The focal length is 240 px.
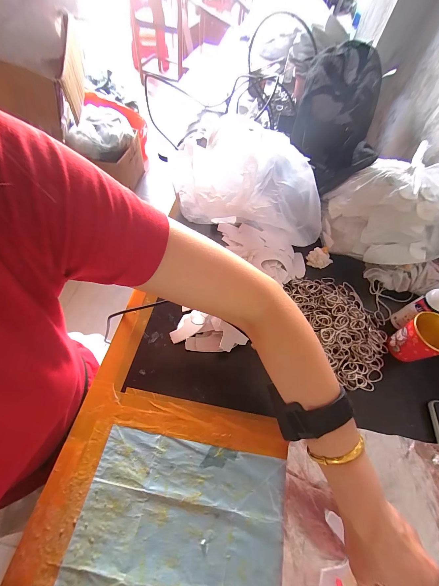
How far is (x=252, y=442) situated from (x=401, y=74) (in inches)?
52.30

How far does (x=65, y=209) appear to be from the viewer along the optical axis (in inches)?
6.09

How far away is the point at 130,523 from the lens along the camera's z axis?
26.5 centimetres

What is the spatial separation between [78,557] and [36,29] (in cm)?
152.8

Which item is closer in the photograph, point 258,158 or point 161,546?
point 161,546

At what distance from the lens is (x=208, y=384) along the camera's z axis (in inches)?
18.63

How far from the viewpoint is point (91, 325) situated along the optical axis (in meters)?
0.80

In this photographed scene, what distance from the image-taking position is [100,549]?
0.25 metres

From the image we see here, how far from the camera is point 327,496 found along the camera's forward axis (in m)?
0.30

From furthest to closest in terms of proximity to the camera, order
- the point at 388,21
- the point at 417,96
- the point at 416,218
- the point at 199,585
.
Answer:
the point at 388,21, the point at 417,96, the point at 416,218, the point at 199,585

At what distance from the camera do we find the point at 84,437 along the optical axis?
12.11 inches

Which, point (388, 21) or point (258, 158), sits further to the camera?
point (388, 21)

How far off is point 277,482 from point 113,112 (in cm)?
175.7

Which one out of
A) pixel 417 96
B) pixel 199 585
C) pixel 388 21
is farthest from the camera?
pixel 388 21

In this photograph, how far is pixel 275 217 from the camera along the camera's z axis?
0.46 m

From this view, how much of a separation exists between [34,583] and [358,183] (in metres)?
0.74

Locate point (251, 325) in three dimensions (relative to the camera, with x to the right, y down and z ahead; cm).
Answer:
(3.2, 3.6, 24.8)

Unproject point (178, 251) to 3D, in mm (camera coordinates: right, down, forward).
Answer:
(-35, -32, 204)

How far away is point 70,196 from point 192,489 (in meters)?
0.35

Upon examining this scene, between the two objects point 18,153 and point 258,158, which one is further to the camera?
point 258,158

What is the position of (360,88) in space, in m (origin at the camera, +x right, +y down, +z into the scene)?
(0.288, -0.415, 0.543)

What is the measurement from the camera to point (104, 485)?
0.28 meters

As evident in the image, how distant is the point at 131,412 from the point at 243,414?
0.16 metres
